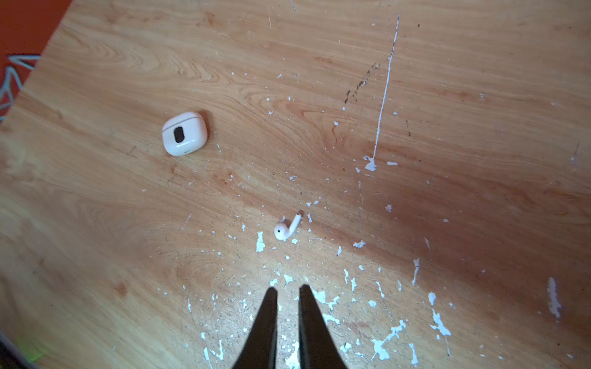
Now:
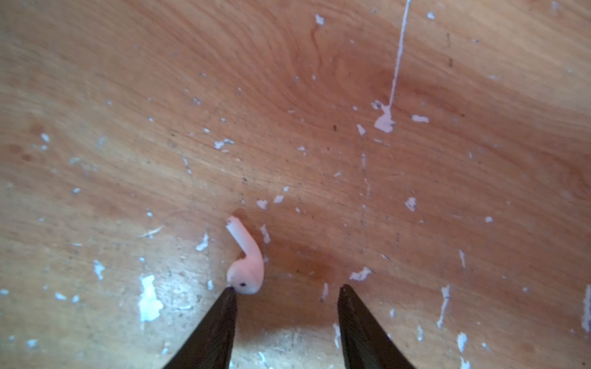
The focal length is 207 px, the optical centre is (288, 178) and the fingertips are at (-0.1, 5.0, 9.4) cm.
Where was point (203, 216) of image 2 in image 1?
[283, 208]
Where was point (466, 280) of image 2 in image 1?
[431, 257]
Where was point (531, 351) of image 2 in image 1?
[496, 319]
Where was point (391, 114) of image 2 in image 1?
[374, 162]
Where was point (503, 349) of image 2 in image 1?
[468, 311]
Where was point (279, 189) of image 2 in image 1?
[316, 197]
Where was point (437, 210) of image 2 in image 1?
[406, 212]
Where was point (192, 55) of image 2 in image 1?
[282, 143]
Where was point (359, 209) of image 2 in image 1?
[358, 209]
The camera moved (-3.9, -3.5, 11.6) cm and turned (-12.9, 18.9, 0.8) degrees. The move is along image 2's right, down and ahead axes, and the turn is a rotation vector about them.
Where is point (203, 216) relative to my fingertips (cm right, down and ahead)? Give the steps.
Match in image 1: (283, 208)
Lens distortion: small
Corrected for the turn = (283, 208) rotated by (12.9, -18.9, -0.8) degrees = (212, 162)
Parallax in y = 162 - 216 = -54 px
Pixels from centre = 162 - 178 = -16 px
Depth = (focal length × move down - pixels from centre × move ahead) / parallax = (207 × (-3.5) - (-16) × 11.6) / (-54) = (-724.5 - (-185.6)) / (-54) = -538.9 / (-54) = 10.0 cm
Right of the camera = (x - centre x) × depth / focal length = (203 - 288) × 10.0 / 207 = -4.1 cm
Down from the camera = (y - centre y) × depth / focal length = (216 - 178) × 10.0 / 207 = 1.8 cm
Offset = (right, down, depth) - fingertips = (-4.1, 1.8, 10.0) - (-0.1, 5.0, 9.4) = (-4.0, -3.2, 0.6) cm
Between the fingers? no
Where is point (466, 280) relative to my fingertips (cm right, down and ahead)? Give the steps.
Match in image 1: (431, 257)
Lens distortion: small
Corrected for the turn = (431, 257) rotated by (12.9, -18.9, -0.8) degrees = (342, 198)
Parallax in x = 342 - 466 = -124 px
Pixels from centre = 342 - 288 = 54 px
Depth = (focal length × move right - pixels from centre × move ahead) / parallax = (207 × (-3.9) - 54 × 11.6) / (-124) = (-807.3 - 626.4) / (-124) = -1433.7 / (-124) = 11.6 cm
Right of the camera ≈ 10.0 cm
Down from the camera ≈ 5.3 cm
Offset = (right, down, depth) - fingertips = (10.0, 5.3, 11.6) - (-0.1, 5.0, 9.4) = (10.1, 0.3, 2.2) cm
Between the fingers? no
